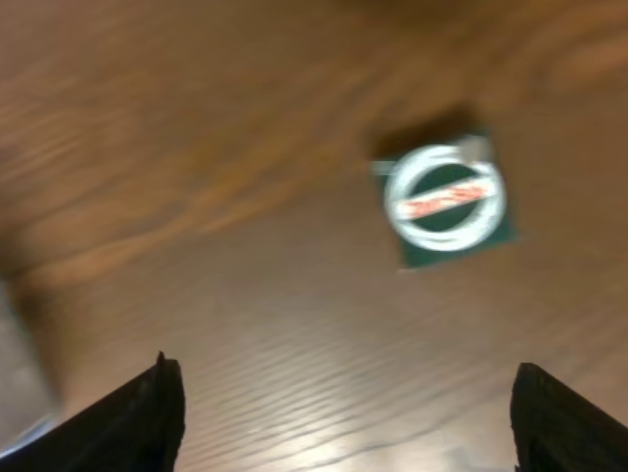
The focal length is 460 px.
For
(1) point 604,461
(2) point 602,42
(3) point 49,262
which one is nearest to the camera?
(1) point 604,461

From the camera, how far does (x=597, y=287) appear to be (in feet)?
0.831

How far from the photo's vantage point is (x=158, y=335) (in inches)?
11.59

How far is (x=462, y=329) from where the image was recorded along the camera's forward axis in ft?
0.876

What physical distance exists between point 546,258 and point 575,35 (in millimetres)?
127

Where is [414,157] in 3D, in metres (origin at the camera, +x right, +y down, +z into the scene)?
(0.053, -0.041, 0.237)

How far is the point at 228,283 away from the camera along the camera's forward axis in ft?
0.933

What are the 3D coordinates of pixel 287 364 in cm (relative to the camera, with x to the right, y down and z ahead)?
(-1.6, 8.0, 28.4)

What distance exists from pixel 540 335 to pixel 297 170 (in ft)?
0.575

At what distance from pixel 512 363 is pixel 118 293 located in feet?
0.813

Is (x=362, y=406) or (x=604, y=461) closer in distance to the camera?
(x=604, y=461)

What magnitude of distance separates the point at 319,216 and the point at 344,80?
0.081 metres

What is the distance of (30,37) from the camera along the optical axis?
0.288m

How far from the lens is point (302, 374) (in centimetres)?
28.3

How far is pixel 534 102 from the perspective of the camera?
0.249m

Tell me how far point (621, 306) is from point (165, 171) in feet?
0.931

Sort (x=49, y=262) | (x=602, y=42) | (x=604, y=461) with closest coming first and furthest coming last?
(x=604, y=461) → (x=602, y=42) → (x=49, y=262)

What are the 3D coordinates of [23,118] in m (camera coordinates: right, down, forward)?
(-0.180, -0.073, 0.293)

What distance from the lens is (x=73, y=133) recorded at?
290 mm

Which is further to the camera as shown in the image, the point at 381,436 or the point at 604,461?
the point at 381,436

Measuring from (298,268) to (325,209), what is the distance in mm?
39

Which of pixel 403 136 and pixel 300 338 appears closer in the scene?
pixel 403 136

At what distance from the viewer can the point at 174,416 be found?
0.305ft
